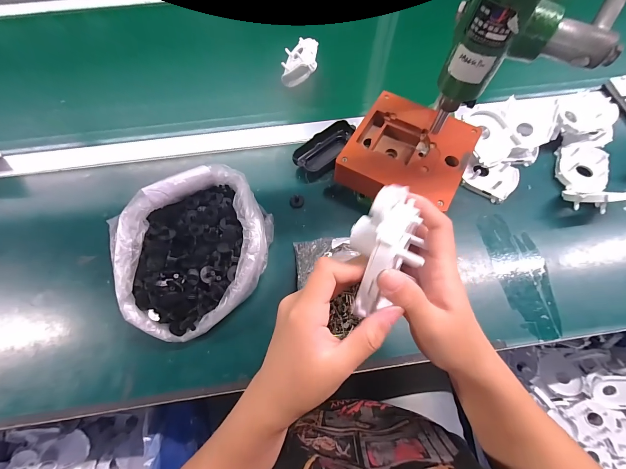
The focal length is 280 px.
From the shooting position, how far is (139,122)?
5.348 feet

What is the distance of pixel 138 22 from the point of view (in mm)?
1306

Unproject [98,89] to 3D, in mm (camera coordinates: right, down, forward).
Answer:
(-1046, -710, 1390)

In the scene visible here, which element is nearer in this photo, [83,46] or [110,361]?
[110,361]

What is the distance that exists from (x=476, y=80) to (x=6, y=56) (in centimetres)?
164.5

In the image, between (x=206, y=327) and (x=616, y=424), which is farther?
(x=616, y=424)

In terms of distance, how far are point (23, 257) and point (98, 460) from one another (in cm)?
44.3

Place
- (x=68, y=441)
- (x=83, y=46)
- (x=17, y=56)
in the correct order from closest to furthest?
(x=68, y=441)
(x=17, y=56)
(x=83, y=46)

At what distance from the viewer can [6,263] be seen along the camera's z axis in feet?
1.28

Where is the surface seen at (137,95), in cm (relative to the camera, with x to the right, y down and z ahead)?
(-93.6, -74.1, 152.0)

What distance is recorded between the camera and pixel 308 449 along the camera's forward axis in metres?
0.26

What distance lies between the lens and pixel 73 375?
336 mm

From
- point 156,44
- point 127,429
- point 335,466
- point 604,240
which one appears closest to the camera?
point 335,466

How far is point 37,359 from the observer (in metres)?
0.34

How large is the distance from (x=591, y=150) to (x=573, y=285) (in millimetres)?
214

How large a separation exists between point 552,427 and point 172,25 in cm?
192.8

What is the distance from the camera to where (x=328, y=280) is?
0.606 ft

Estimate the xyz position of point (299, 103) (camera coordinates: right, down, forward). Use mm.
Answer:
(-66, -641, 1395)

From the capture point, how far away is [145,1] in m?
1.29

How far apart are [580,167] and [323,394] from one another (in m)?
0.51

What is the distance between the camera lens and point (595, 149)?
0.43m

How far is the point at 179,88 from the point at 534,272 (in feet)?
5.94
